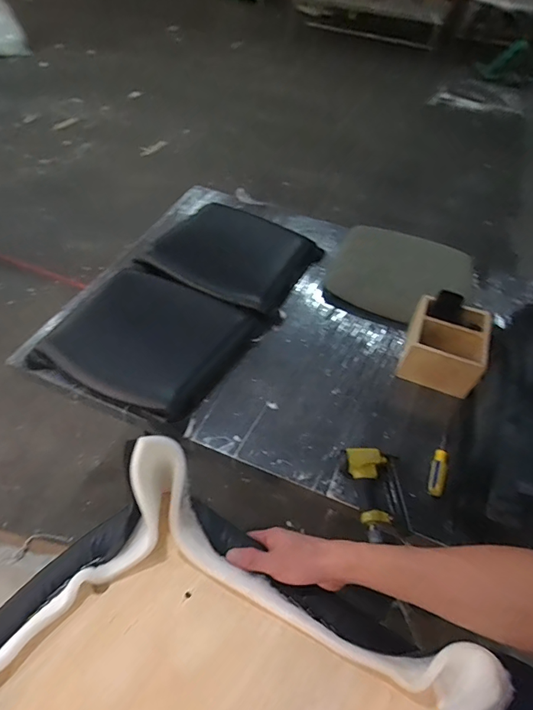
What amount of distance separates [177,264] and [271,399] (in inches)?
34.16

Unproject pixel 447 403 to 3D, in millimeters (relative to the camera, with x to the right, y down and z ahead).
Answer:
(499, 134, 1184)

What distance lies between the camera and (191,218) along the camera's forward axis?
5.534 feet

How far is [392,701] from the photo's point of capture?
0.427 m

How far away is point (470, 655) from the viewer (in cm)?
40.1

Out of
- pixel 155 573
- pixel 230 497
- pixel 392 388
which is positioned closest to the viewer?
pixel 155 573

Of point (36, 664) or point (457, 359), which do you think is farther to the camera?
point (457, 359)

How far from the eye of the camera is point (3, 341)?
2.139m

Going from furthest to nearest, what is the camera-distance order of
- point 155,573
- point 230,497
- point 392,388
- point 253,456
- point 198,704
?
point 230,497, point 392,388, point 253,456, point 155,573, point 198,704

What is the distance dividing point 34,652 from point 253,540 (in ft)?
0.812

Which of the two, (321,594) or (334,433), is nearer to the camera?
(321,594)

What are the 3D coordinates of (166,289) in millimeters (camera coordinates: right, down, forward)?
(-310, -204, 1330)

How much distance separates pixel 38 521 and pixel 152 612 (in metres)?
1.398

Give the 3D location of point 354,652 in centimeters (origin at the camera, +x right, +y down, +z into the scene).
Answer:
(9.0, 30.5, 44.1)

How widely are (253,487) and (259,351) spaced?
2.486 ft

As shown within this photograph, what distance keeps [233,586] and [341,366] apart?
2.672ft

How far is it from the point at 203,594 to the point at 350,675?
171mm

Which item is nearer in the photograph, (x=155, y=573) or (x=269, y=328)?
(x=155, y=573)

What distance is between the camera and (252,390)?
118.0 centimetres

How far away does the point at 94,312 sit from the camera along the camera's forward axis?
4.197 feet

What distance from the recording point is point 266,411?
3.706 feet

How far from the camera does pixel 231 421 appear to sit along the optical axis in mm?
1105

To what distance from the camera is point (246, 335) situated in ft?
4.296
